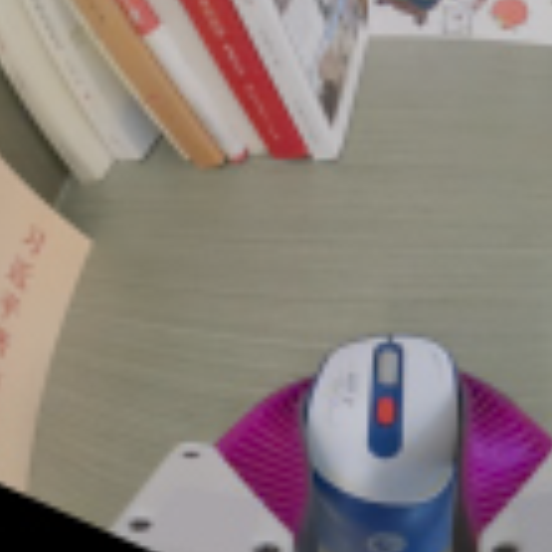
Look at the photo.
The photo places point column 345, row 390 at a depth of 0.129 m.
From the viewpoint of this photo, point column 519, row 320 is 0.196 m away.
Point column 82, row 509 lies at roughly 0.205 m from the camera.
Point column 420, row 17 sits 0.309 m from the camera.
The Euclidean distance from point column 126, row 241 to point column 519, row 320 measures 0.247 m.
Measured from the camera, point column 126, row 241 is 0.286 m away.
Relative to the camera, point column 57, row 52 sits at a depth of 0.232 m.
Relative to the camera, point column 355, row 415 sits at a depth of 0.122 m.
